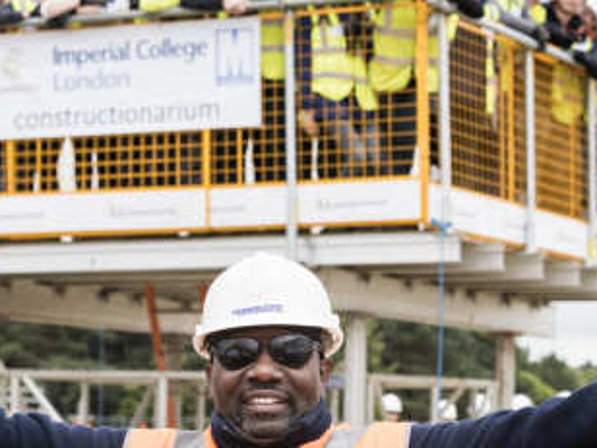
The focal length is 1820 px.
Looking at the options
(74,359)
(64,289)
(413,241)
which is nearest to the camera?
(413,241)

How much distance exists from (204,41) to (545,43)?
2847 mm

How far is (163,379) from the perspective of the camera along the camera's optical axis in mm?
15330

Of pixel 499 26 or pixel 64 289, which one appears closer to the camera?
pixel 499 26

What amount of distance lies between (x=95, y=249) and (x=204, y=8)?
211 cm

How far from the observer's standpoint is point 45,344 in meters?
76.8

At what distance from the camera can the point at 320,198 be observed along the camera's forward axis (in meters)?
13.4

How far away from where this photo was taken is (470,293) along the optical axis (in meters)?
17.0

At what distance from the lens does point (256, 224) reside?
13.5 meters

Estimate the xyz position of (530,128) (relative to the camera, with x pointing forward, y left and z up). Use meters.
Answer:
(14.57, -1.85, 0.76)

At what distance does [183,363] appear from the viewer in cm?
2036

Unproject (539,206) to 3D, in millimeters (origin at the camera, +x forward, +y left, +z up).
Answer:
(15202, -2016, 145)

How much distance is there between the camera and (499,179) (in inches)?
561

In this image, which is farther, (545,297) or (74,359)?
(74,359)

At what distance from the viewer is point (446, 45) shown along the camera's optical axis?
13233mm

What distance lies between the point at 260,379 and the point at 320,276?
30.8 ft

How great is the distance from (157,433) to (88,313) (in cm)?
1249

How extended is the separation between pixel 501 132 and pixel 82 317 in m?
4.75

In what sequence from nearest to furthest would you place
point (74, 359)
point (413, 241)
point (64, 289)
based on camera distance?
point (413, 241)
point (64, 289)
point (74, 359)

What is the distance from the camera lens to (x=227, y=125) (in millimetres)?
13727

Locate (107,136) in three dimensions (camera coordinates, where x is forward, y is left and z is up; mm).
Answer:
(14293, 1502, 686)

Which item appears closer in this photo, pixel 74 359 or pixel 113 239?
pixel 113 239

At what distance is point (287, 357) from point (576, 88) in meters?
11.5
